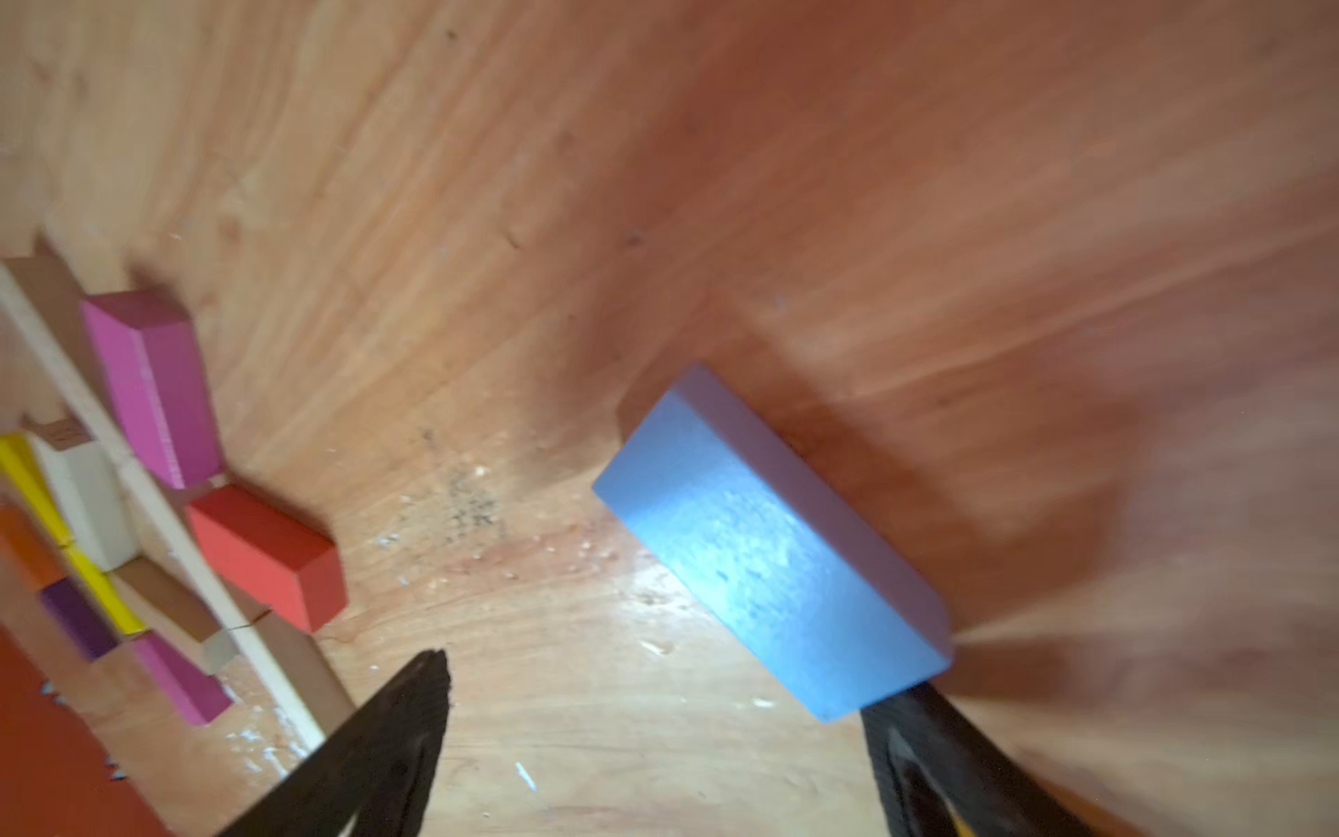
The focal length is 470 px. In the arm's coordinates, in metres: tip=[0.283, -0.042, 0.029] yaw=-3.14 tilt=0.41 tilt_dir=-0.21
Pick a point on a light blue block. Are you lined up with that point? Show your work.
Light blue block: at (769, 547)
Spot straight below the gripper: (690, 608)
Error right in the image: about 0.019 m
Error up in the image: about 0.033 m
Image right, in the arm's axes = (cos(yaw), sin(yaw)) = (cos(-3.14), sin(-3.14)) = (-1.000, -0.002)
Image up, in the arm's axes = (-sin(yaw), cos(yaw)) = (0.002, -1.000)
Move = error right * image right + error up * image up = 0.019 * (-1.000, -0.002) + 0.033 * (0.002, -1.000) = (-0.019, -0.033) m
Target = tip + move = (0.283, -0.042) + (-0.019, -0.033) = (0.264, -0.075) m
Distance to move = sqrt((-0.019)^2 + (-0.033)^2) = 0.038 m
Lined up (within 0.02 m)? 0.038 >= 0.02, so no
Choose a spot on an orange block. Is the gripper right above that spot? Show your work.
Orange block: at (262, 550)
Spot straight below the gripper: (690, 608)
Error right in the image: about -0.152 m
Error up in the image: about -0.023 m, after correcting for the viewing angle (in raw pixels, the point is above the landing spot)
Image right, in the arm's axes = (cos(yaw), sin(yaw)) = (cos(-3.14), sin(-3.14)) = (-1.000, -0.002)
Image up, in the arm's axes = (-sin(yaw), cos(yaw)) = (0.002, -1.000)
Move = error right * image right + error up * image up = -0.152 * (-1.000, -0.002) + (-0.023) * (0.002, -1.000) = (0.152, 0.023) m
Target = tip + move = (0.283, -0.042) + (0.152, 0.023) = (0.435, -0.019) m
Distance to move = sqrt(0.152^2 + 0.023^2) = 0.154 m
Lined up (within 0.02 m)? 0.154 >= 0.02, so no
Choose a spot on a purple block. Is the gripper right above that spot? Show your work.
Purple block: at (141, 333)
Spot straight below the gripper: (690, 608)
Error right in the image: about -0.179 m
Error up in the image: about 0.046 m
Image right, in the arm's axes = (cos(yaw), sin(yaw)) = (cos(-3.14), sin(-3.14)) = (-1.000, -0.002)
Image up, in the arm's axes = (-sin(yaw), cos(yaw)) = (0.002, -1.000)
Move = error right * image right + error up * image up = -0.179 * (-1.000, -0.002) + 0.046 * (0.002, -1.000) = (0.179, -0.046) m
Target = tip + move = (0.283, -0.042) + (0.179, -0.046) = (0.462, -0.088) m
Distance to move = sqrt(0.179^2 + (-0.046)^2) = 0.185 m
Lined up (within 0.02 m)? 0.185 >= 0.02, so no
